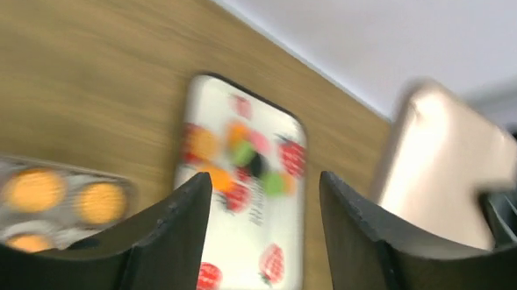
The orange cookie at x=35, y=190 would end up on which side, right or left, if the picture were turned through 360°?
left
Would moving the gripper right in the camera's view bring it closer to the orange cookie?
no
